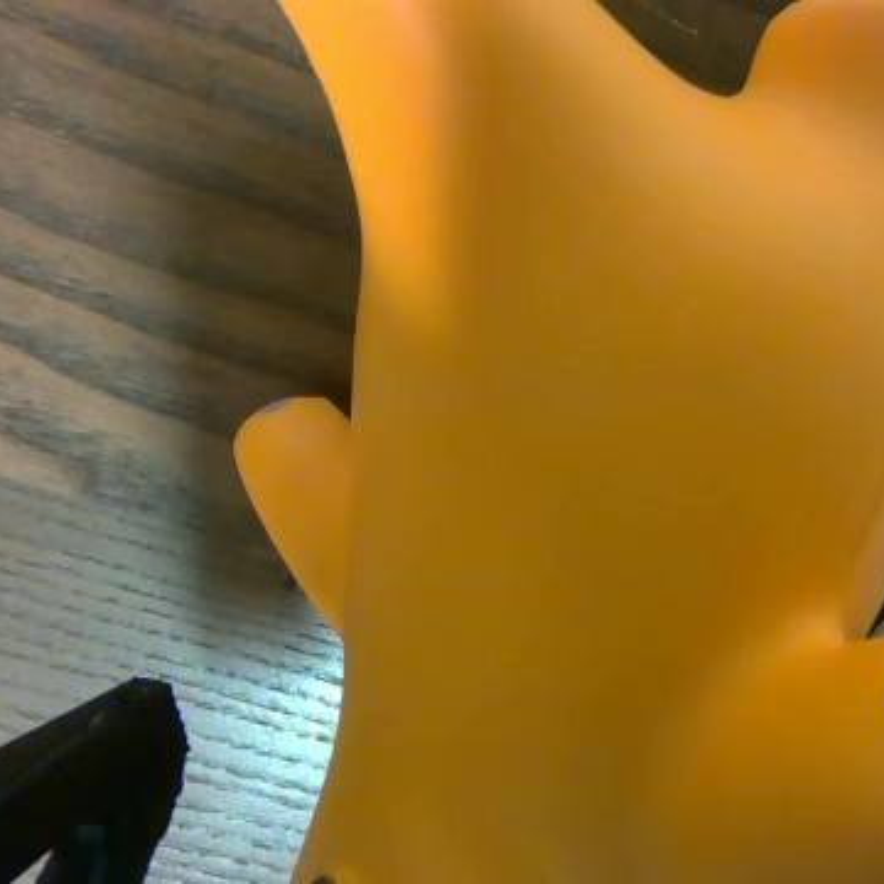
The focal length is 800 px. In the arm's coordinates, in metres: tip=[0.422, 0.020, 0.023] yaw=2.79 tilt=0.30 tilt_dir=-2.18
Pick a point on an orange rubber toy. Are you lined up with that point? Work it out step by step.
Orange rubber toy: pixel (593, 526)
Spot straight below the gripper: (538, 726)
Error right in the image ≈ 0.003 m
Error up in the image ≈ 0.030 m
Image right, in the arm's axes = (cos(yaw), sin(yaw)) = (cos(2.79), sin(2.79)) = (-0.939, 0.344)
Image up, in the arm's axes = (-sin(yaw), cos(yaw)) = (-0.344, -0.939)
Move = error right * image right + error up * image up = 0.003 * (-0.939, 0.344) + 0.030 * (-0.344, -0.939) = (-0.013, -0.027) m
Goal = tip + move = (0.422, 0.020) + (-0.013, -0.027) = (0.409, -0.007) m
Length of the move = sqrt((-0.013)^2 + (-0.027)^2) = 0.030 m
Lined up (within 0.02 m)? 0.030 >= 0.02, so no
